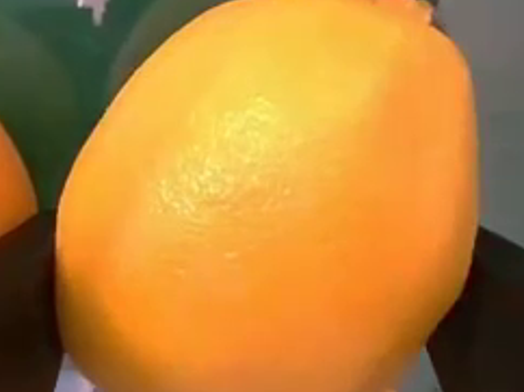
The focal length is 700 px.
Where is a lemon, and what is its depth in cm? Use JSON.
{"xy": [265, 217], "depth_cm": 7.4}
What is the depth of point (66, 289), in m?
0.088
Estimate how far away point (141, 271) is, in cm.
7.8
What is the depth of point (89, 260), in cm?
8.3
